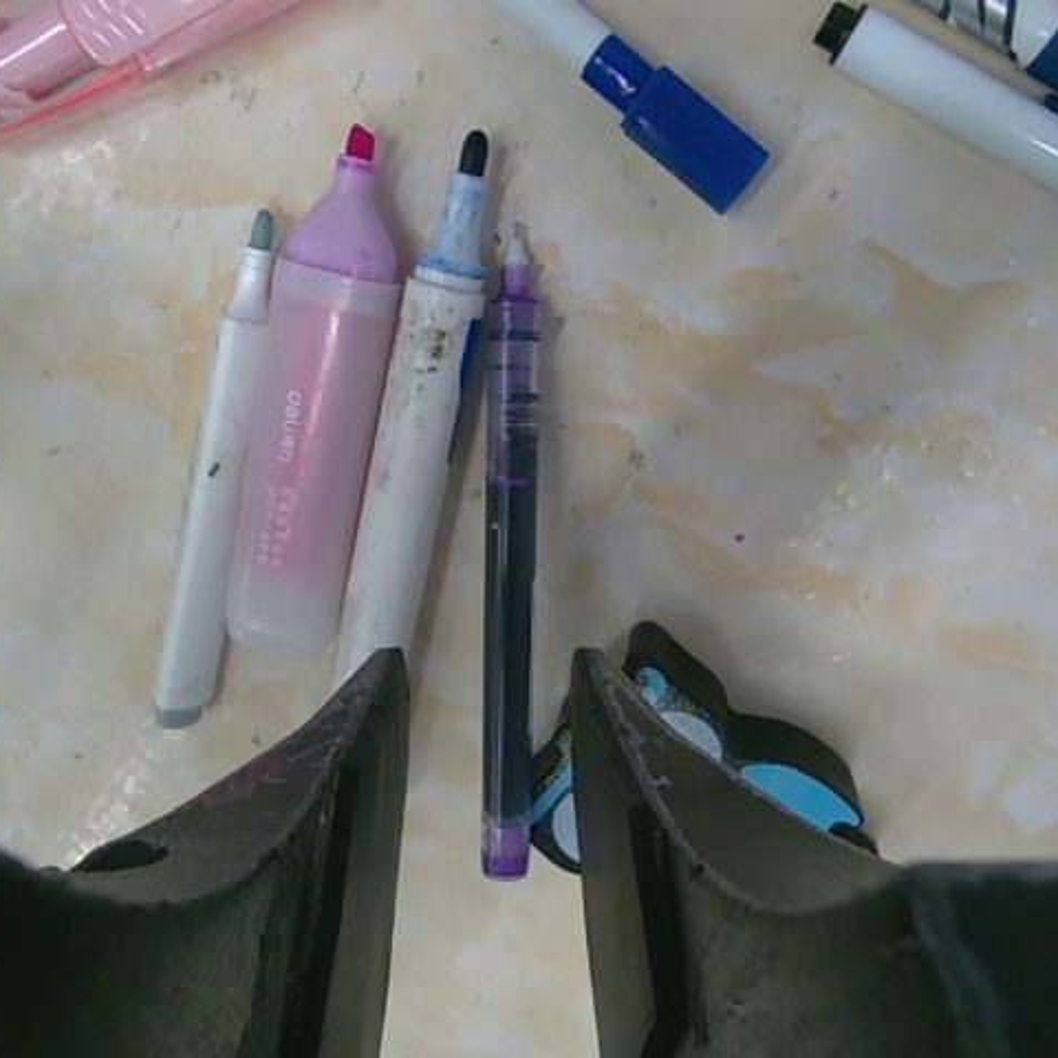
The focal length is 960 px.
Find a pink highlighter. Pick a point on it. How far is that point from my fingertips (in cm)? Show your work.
Where the fingertips would meet: pixel (491, 667), depth ~ 14.9 cm
Pink highlighter: pixel (338, 270), depth ~ 17.2 cm
Ahead = object depth - fingertip depth = 17.2 - 14.9 = 2.3 cm
Right of the fingertips ~ -2.8 cm
Down from the fingertips ~ -6.8 cm
Straight-line distance = sqrt(ahead**2 + right**2 + down**2) = sqrt(2.3**2 + (-2.8)**2 + (-6.8)**2) = 7.7 cm
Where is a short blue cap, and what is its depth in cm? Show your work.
Pixel: (688, 133)
Edges: (594, 56), (749, 187)
Span in pixels = sqrt((749 - 594)**2 + (187 - 56)**2) = 203 px
Physical span ~ 3.3 cm
Depth = focal length * physical span / span in pixels = 960 * 3.3 / 203 = 15.6 cm
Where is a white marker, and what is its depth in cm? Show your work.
Pixel: (208, 538)
Edges: (179, 726), (264, 213)
Span in pixels = sqrt((264 - 179)**2 + (726 - 213)**2) = 520 px
Physical span ~ 11.0 cm
Depth = focal length * physical span / span in pixels = 960 * 11.0 / 520 = 20.3 cm
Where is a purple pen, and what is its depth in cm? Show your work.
Pixel: (512, 309)
Edges: (506, 878), (514, 239)
Span in pixels = sqrt((514 - 506)**2 + (878 - 239)**2) = 639 px
Physical span ~ 12.1 cm
Depth = focal length * physical span / span in pixels = 960 * 12.1 / 639 = 18.2 cm
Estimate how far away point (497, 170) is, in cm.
17.3
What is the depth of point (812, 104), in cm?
16.1
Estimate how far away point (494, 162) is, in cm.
17.3
